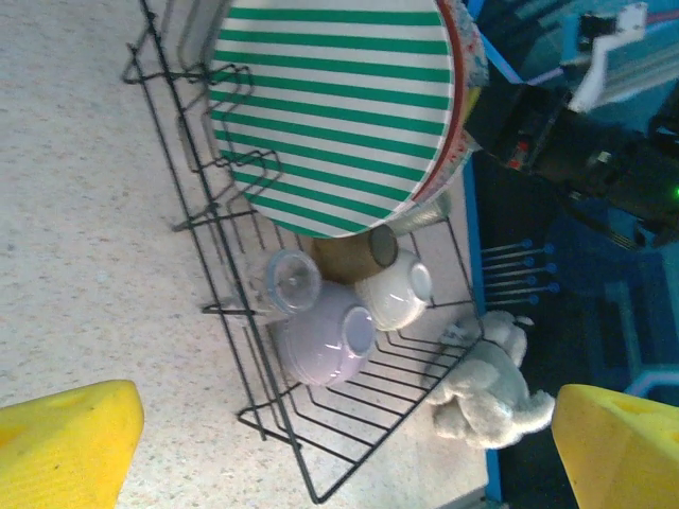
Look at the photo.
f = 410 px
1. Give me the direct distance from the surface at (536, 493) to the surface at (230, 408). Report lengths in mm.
610
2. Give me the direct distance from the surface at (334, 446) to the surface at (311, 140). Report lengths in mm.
348
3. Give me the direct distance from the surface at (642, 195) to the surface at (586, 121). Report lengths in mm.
68
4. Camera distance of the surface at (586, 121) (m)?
0.307
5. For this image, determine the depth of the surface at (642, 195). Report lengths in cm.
28.8
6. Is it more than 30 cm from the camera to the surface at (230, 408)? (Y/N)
Y
